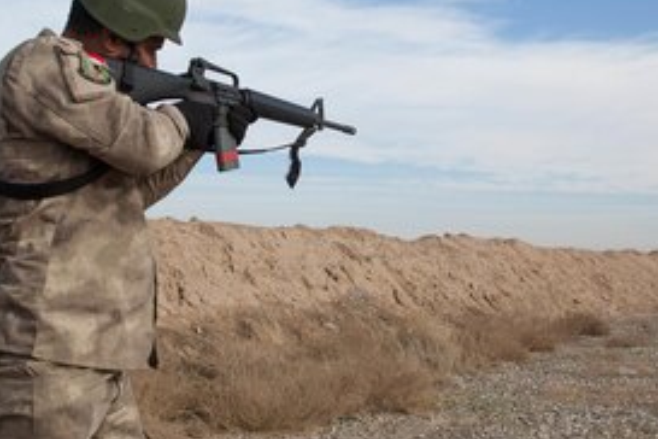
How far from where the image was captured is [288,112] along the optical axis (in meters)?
4.01

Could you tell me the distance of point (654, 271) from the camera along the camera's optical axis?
82.8 feet

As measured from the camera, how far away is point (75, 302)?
2.66m

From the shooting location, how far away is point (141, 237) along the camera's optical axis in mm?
2858

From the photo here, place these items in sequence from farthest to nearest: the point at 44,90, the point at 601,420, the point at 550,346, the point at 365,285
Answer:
the point at 365,285
the point at 550,346
the point at 601,420
the point at 44,90

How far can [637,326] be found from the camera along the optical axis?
54.7 feet

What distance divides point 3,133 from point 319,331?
922 centimetres

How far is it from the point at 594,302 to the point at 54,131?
769 inches

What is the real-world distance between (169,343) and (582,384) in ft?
13.3

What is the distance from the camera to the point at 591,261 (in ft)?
77.3

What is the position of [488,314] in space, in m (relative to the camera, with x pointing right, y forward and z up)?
(2.46, 15.68, -1.47)

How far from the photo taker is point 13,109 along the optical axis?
105 inches

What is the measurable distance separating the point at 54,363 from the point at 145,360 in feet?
0.99

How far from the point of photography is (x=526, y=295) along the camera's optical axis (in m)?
18.8

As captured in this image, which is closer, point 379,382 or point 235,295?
point 379,382

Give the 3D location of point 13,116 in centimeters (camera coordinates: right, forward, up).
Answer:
(-86, 268, 28)

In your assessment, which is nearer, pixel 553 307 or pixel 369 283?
pixel 369 283

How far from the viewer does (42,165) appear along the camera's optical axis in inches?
106

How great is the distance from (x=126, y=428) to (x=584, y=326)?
13277mm

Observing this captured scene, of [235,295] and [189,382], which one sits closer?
[189,382]

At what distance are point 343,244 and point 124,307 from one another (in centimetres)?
1418

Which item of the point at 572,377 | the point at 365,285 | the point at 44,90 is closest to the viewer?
the point at 44,90

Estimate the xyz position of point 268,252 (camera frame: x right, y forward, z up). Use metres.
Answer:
(-0.91, 15.02, -0.48)
